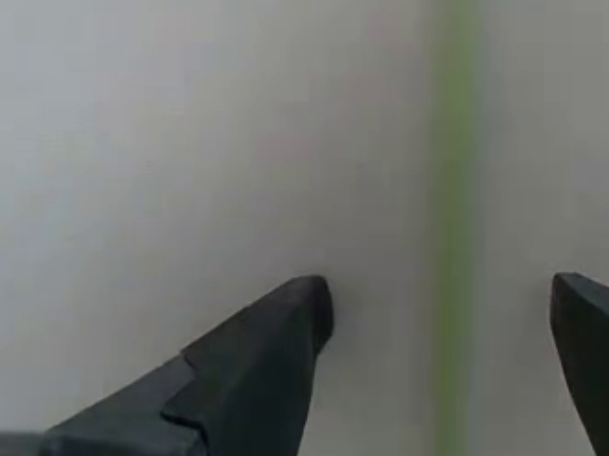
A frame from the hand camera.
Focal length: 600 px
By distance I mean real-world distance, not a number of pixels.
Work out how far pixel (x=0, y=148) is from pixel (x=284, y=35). 50 mm
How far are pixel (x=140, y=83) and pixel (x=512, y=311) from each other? 75 mm
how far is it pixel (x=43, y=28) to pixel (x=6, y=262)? 40 mm
